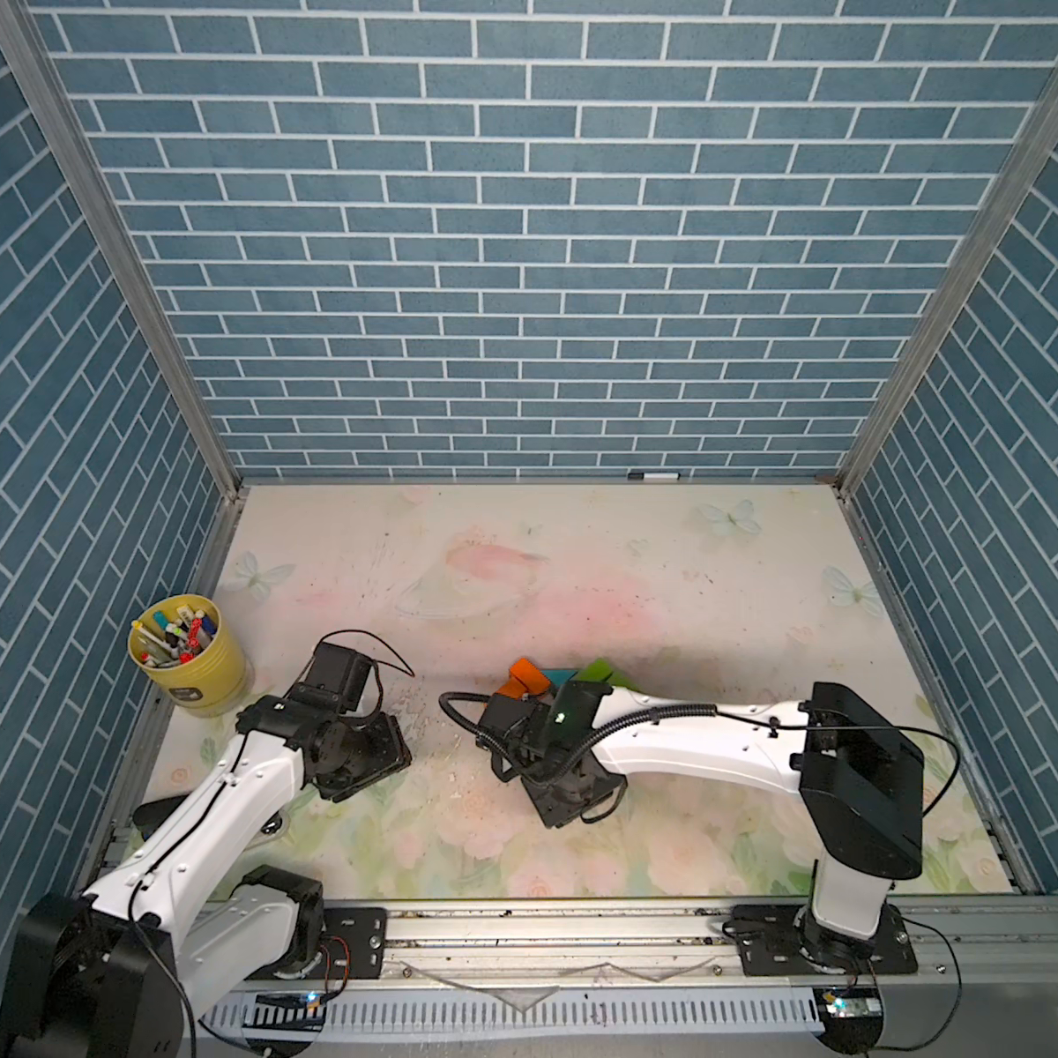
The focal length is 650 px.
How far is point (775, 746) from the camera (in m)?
0.488
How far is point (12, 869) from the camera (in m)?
0.728
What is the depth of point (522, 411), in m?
1.149
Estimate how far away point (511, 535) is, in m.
1.154
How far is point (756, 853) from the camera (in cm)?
82.2
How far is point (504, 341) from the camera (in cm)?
103.9
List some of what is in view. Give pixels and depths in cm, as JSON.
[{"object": "yellow pen cup", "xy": [183, 644], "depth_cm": 90.0}, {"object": "aluminium front rail", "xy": [656, 978], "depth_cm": 73.5}]
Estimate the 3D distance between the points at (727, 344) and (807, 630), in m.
0.477
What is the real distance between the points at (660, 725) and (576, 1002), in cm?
40.2
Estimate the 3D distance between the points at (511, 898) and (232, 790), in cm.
42.9
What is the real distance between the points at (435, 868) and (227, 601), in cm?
54.4
